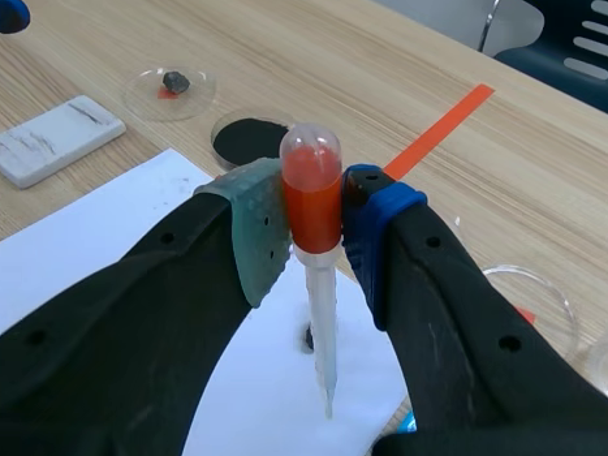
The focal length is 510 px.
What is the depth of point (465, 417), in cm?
6.4
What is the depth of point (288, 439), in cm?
31.5
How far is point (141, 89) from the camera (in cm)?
52.9
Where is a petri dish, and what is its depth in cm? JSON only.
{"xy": [149, 100], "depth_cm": 51.8}
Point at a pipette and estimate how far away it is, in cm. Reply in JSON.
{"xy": [310, 147], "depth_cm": 11.0}
